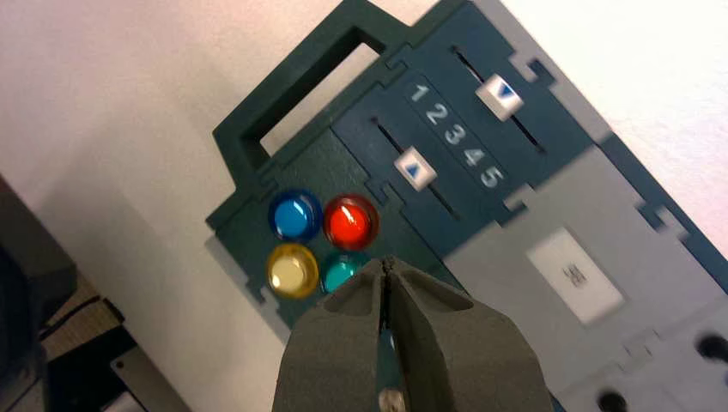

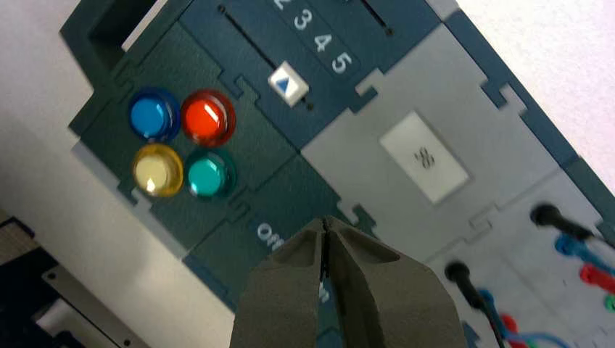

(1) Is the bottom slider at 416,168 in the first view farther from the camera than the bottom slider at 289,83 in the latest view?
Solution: Yes
